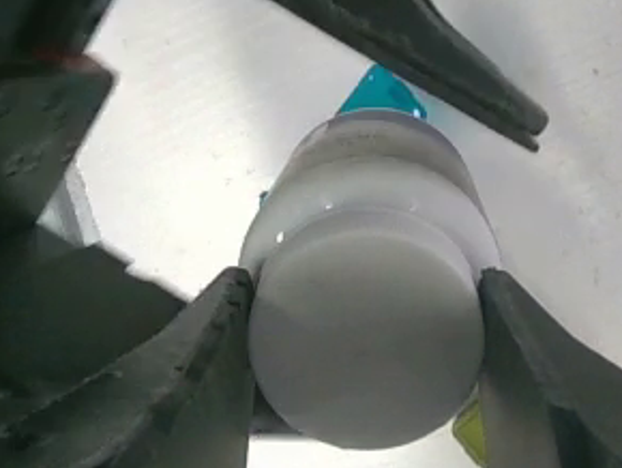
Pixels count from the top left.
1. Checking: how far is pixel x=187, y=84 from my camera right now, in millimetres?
~367 mm
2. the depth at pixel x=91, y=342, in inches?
~6.2 in
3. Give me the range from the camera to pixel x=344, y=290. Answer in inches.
~5.2 in
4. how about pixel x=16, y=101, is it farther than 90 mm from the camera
yes
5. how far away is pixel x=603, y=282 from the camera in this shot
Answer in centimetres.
~31.4 cm
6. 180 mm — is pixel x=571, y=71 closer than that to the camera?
no
